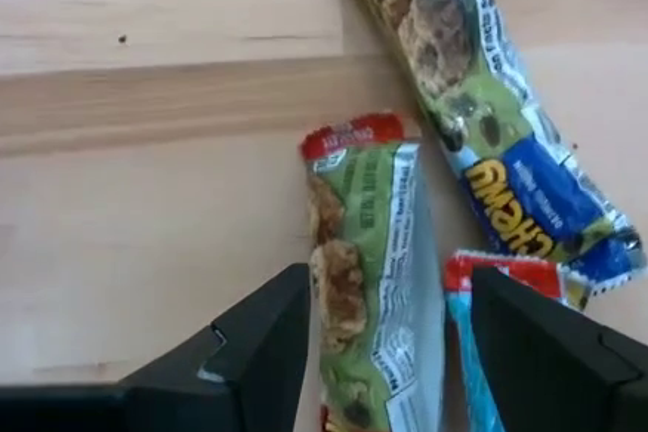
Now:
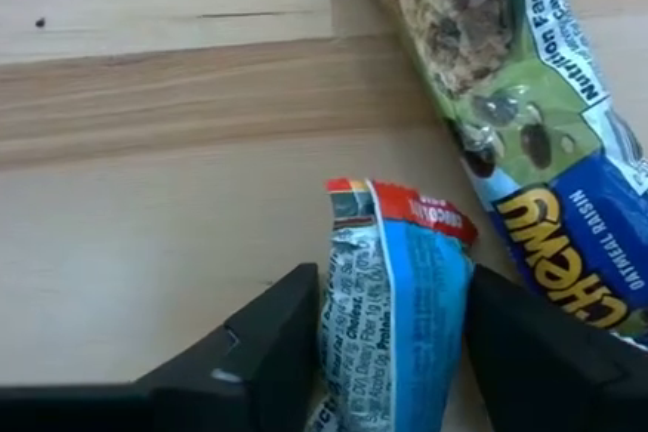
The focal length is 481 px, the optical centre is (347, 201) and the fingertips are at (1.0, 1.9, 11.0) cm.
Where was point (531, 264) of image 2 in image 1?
[488, 214]
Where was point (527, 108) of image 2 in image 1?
[483, 106]
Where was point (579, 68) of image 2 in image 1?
[516, 80]
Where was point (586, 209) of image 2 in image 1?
[523, 173]
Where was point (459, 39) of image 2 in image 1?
[437, 58]
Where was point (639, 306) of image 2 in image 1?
[561, 240]
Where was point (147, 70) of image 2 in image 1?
[205, 76]
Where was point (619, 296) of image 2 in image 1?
[547, 233]
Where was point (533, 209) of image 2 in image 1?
[489, 174]
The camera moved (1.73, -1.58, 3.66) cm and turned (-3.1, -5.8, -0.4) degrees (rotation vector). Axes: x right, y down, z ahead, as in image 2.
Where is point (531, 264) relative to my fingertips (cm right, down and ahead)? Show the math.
Same point in image 1: (488, 214)
Lens distortion: small
Without the rotation = (488, 214) rotated by (3.1, 5.8, 0.4) degrees = (543, 189)
Disparity in y = 189 − 264 = -75 px
Pixels from centre = 189 − 201 = -12 px
Depth = (focal length × move down − pixels from centre × move ahead) / disparity = (481 × (-1.58) − (-12) × 3.66) / (-75) = (-759.98 − (-43.92)) / (-75) = -716.06 / (-75) = 9.5 cm
Right of the camera = (x − centre x) × depth / focal length = (531 − 347) × 9.5 / 481 = 3.6 cm
Down from the camera = (y − centre y) × depth / focal length = (264 − 201) × 9.5 / 481 = 1.2 cm
Offset = (right, down, depth) − fingertips = (3.6, 1.2, 9.5) − (1.0, 1.9, 11.0) = (2.6, -0.7, -1.5) cm
Would closing now pinch that exact spot? maybe
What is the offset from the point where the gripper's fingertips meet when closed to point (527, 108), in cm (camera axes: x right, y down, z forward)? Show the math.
Same point in image 1: (483, 106)
Lens distortion: small
Without the rotation = (483, 106) rotated by (3.1, 5.8, 0.4) degrees = (540, 76)
Disparity in y = 76 − 108 = -32 px
Pixels from centre = 76 − 201 = -125 px
Depth = (focal length × move down − pixels from centre × move ahead) / disparity = (481 × (-1.58) − (-125) × 3.66) / (-32) = (-759.98 − (-457.5)) / (-32) = -302.48 / (-32) = 9.5 cm
Right of the camera = (x − centre x) × depth / focal length = (527 − 347) × 9.5 / 481 = 3.6 cm
Down from the camera = (y − centre y) × depth / focal length = (108 − 201) × 9.5 / 481 = -1.8 cm
Offset = (right, down, depth) − fingertips = (3.6, -1.8, 9.5) − (1.0, 1.9, 11.0) = (2.6, -3.7, -1.5) cm
Would closing now pinch that exact spot? no
